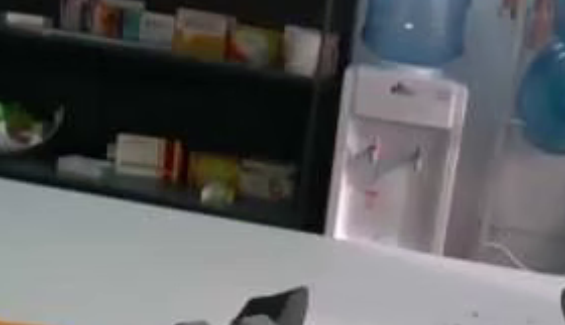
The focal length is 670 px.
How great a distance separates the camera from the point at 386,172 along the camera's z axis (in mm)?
1612

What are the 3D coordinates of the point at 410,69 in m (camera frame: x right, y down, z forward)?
(0.316, -0.227, 1.608)

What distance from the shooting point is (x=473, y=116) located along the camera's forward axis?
1.865m

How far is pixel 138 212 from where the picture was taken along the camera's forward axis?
721mm

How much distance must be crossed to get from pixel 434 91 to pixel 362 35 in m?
0.279

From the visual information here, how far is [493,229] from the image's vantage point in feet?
6.294

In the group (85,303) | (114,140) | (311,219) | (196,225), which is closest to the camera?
(85,303)

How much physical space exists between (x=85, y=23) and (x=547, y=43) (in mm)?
1310

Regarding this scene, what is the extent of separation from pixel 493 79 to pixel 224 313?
58.79 inches

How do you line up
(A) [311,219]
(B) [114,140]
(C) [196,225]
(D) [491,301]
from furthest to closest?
(B) [114,140] → (A) [311,219] → (C) [196,225] → (D) [491,301]

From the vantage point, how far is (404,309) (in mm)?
546

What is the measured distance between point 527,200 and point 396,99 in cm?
62.8

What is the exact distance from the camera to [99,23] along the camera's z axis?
6.650 ft

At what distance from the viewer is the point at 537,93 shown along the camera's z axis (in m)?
1.485

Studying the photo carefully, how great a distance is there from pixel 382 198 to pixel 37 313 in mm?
1208

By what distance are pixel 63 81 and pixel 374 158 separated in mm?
1038

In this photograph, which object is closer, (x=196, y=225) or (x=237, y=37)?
(x=196, y=225)

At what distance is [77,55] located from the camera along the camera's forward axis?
2109mm

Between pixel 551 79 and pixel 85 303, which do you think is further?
pixel 551 79

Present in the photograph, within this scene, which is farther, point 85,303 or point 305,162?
point 305,162

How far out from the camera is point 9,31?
1909 millimetres

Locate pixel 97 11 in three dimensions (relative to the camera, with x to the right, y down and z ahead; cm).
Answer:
(-51.3, -43.3, 202.0)

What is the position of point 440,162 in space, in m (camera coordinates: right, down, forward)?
(0.381, 0.000, 1.564)
